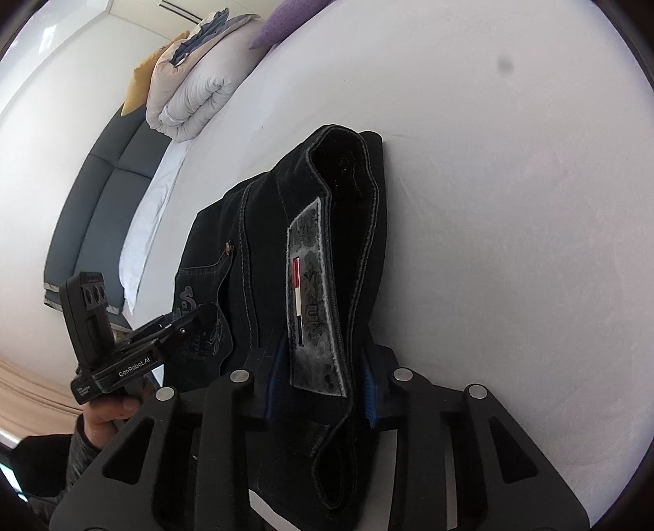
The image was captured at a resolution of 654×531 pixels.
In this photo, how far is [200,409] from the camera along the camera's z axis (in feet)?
0.205

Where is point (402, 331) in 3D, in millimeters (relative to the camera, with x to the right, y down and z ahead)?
(34, 26, 105)

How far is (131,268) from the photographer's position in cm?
103.5

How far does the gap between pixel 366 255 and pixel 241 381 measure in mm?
73

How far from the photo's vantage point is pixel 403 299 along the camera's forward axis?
10.9 cm

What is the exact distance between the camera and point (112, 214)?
131.8 centimetres

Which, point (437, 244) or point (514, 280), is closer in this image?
point (514, 280)

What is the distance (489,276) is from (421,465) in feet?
0.243

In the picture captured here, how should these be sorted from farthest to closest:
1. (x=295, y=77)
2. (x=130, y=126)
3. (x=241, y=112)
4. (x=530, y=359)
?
1. (x=130, y=126)
2. (x=241, y=112)
3. (x=295, y=77)
4. (x=530, y=359)

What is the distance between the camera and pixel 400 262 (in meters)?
0.116

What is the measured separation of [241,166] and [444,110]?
1.007 feet

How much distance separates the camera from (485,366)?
7.5 cm

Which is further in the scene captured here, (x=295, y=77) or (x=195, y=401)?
(x=295, y=77)

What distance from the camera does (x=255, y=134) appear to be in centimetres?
35.9

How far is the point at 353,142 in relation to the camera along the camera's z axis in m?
0.123

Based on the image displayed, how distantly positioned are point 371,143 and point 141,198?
192.8 centimetres

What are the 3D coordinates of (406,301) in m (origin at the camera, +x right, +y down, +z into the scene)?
(0.036, 0.013, 0.108)
